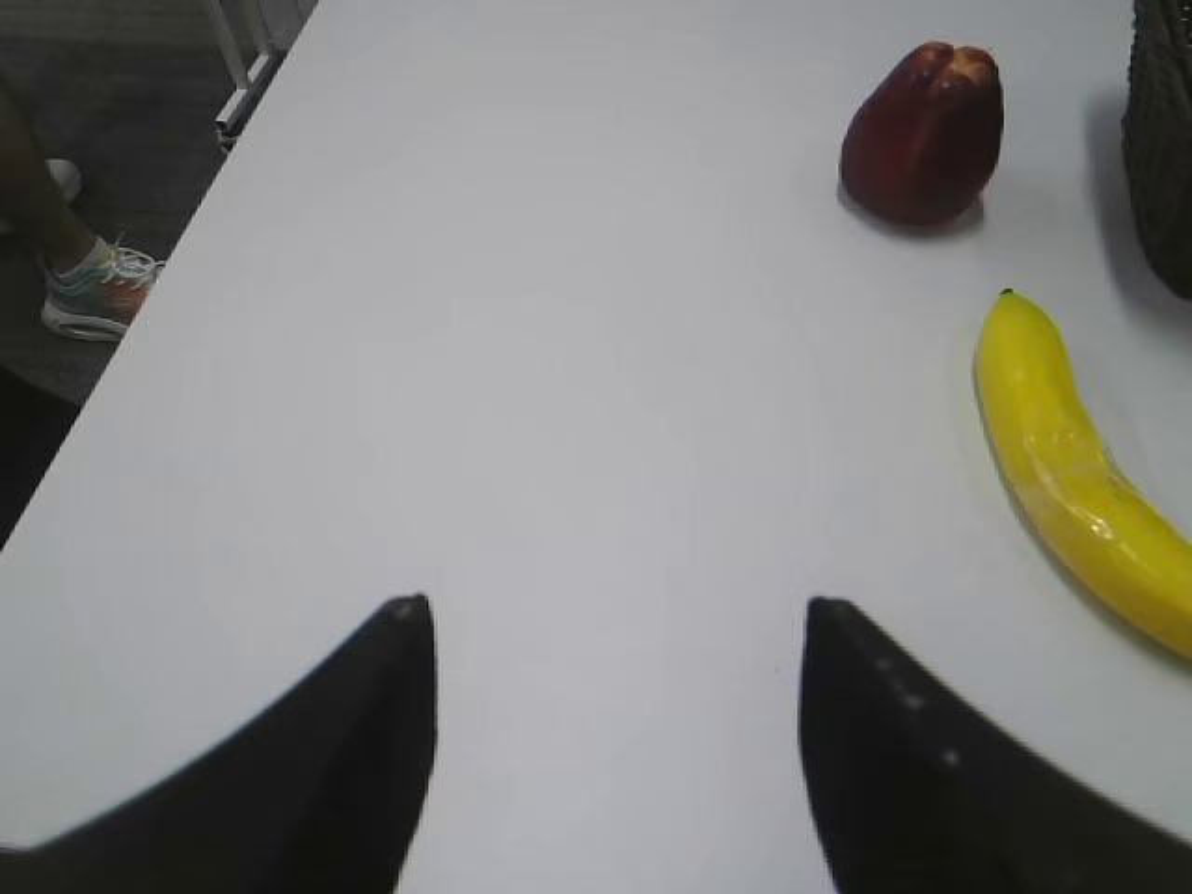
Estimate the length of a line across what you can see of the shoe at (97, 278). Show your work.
Physical span ~ 18.0 cm
Edges: (69, 335), (115, 244)
Span in the image = sqrt((115 - 69)**2 + (335 - 244)**2) = 102 px
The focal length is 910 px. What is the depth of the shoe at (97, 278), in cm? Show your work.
Distance from the camera = focal length * physical span / span in the image = 910 * 18.0 / 102 = 160.6 cm
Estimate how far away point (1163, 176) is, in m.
0.420
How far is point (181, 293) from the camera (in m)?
0.459
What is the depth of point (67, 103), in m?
2.043
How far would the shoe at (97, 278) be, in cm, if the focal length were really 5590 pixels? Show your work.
Distance from the camera = focal length * physical span / span in the image = 5590 * 18.0 / 102 = 986.5 cm
